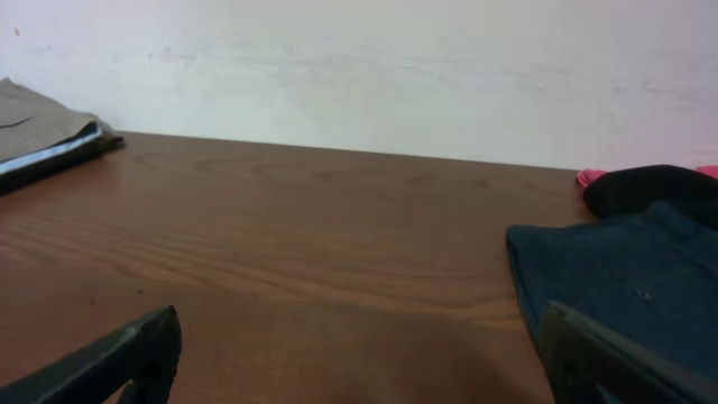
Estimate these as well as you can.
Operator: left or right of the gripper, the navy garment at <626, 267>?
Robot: right
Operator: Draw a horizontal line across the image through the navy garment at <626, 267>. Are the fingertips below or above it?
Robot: below
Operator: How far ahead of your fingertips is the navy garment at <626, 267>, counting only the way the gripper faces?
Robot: approx. 21.8 cm
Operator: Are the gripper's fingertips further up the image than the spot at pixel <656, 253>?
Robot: no
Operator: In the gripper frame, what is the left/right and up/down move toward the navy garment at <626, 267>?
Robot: right 25.9 cm, then down 13.1 cm
